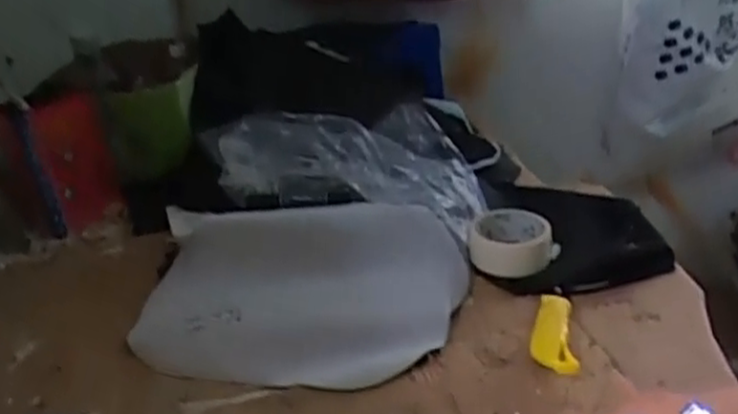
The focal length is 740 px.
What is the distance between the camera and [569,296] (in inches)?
32.26

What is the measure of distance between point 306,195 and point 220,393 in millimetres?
302

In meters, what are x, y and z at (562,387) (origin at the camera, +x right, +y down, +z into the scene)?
(0.182, 0.170, 0.709)

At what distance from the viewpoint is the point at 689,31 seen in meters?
1.459

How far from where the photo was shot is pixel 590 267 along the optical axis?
0.863 metres

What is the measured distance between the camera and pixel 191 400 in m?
0.736

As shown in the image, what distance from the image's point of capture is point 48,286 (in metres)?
0.962

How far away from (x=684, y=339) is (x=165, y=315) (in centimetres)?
55.3

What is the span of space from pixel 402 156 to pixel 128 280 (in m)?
0.388

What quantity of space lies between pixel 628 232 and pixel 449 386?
306 millimetres

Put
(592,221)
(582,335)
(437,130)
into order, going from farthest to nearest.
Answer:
(437,130), (592,221), (582,335)

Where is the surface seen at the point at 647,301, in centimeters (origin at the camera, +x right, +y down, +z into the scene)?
(30.2, 10.3, 82.0)

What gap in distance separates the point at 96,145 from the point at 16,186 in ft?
0.404

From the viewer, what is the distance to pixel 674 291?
83.6cm

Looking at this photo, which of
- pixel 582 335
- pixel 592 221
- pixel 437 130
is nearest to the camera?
pixel 582 335

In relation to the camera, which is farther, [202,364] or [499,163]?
[499,163]

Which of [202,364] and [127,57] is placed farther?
[127,57]

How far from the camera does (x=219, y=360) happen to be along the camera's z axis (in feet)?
2.593

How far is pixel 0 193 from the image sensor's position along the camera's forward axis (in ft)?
3.325

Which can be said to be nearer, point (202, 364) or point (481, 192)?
point (202, 364)

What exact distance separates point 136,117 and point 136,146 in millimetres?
47

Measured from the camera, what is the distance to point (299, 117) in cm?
94.9

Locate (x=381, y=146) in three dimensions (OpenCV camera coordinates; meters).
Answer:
(0.016, -0.076, 0.934)
